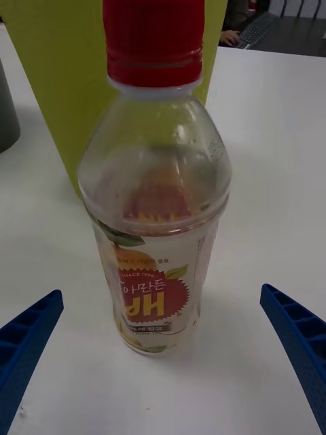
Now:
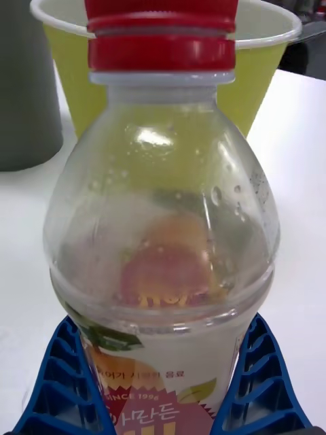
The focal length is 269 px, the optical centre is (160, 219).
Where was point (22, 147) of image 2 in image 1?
out of view
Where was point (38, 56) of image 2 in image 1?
out of view
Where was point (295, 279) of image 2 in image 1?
[282, 214]
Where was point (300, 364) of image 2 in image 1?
[305, 286]
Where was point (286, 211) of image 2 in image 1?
[261, 158]
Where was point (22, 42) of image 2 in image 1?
out of view
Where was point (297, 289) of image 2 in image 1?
[286, 222]
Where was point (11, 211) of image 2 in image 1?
out of view
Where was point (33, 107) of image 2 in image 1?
out of view
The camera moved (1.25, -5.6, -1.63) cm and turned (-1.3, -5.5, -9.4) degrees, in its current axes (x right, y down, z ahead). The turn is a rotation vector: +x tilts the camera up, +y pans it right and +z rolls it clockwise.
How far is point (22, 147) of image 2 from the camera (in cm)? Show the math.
In image 1: out of view, so can't triangulate
Depth ≈ 38.6 cm
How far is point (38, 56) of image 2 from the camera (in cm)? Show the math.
In image 1: out of view, so can't triangulate
Depth ≈ 33.8 cm
